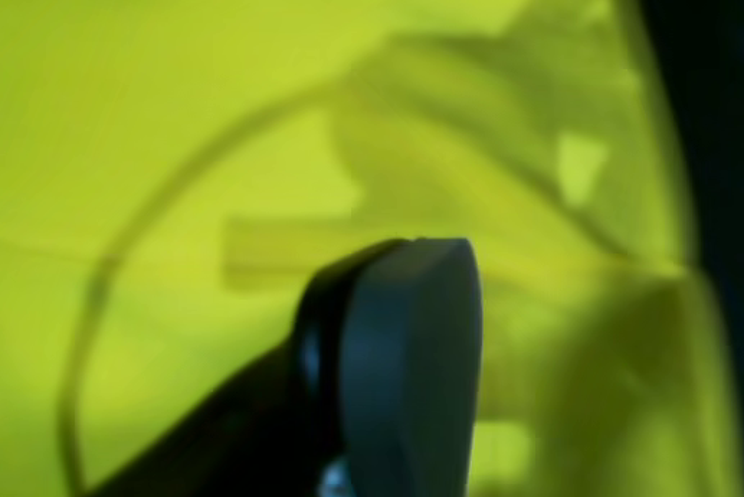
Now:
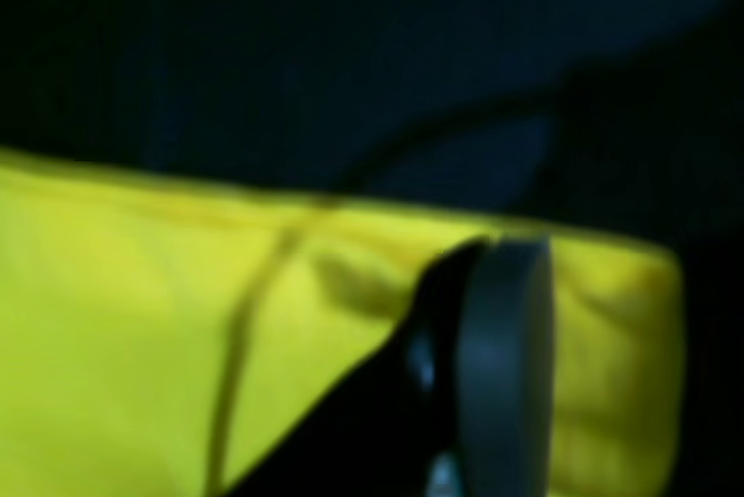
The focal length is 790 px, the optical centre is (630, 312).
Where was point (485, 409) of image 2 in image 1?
on the gripper
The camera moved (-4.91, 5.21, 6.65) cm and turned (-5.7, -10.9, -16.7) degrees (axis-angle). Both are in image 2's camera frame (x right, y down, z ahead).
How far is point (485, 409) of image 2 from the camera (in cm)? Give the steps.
Same point in image 1: it moves with the camera, so can't triangulate
Depth by eye ≈ 8.4 cm
